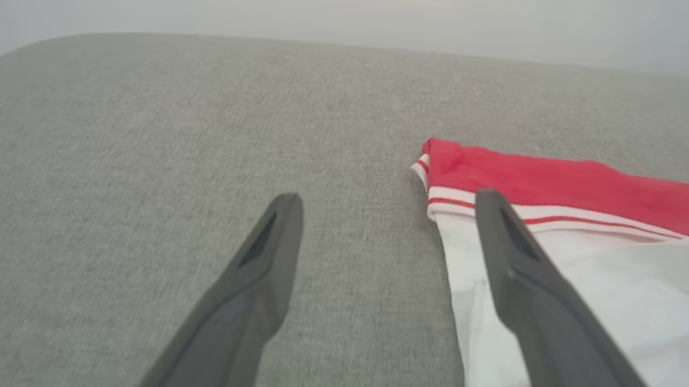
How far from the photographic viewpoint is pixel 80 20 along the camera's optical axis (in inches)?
24.10

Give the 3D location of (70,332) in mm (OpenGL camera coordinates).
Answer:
(-108, -54, -190)

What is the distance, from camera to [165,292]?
0.200m

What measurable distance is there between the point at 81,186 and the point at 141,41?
0.217 meters

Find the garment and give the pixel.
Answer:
(670, 284)

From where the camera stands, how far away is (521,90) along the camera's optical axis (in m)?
0.320

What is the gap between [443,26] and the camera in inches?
22.61

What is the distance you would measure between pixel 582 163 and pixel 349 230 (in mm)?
144

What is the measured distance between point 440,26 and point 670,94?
325mm

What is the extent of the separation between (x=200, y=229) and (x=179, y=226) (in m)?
0.011

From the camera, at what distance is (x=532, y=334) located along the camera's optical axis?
0.239 ft

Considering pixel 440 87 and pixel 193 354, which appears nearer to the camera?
pixel 193 354

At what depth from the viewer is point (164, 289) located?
0.201m

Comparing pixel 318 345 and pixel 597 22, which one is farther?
pixel 597 22

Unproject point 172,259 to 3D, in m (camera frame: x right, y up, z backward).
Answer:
(-0.078, -0.029, -0.212)

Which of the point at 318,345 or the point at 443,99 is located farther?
the point at 443,99

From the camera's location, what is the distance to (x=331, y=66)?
1.159ft

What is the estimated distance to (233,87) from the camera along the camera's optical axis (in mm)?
326
